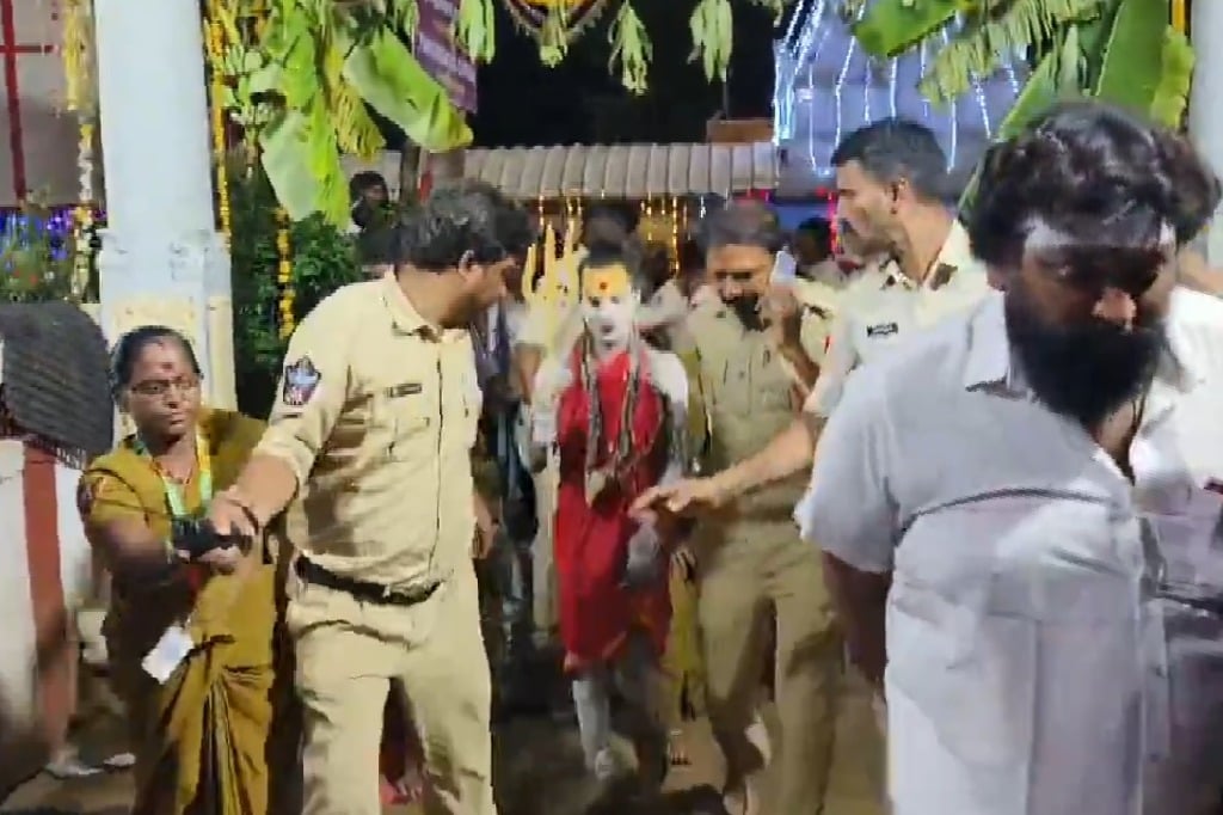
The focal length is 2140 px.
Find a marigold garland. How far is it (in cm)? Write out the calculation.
Location: (217, 121)
Opposite edges: (213, 4), (225, 246)
Apparent size = √((225 - 213)² + (246 - 4)²) = 242 px
Physical size ≈ 56.3 cm
Distance = focal length · physical size / apparent size = 2140 · 56.3 / 242 = 497.9 cm
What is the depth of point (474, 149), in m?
4.928
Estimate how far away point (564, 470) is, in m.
5.009
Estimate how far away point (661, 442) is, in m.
4.938
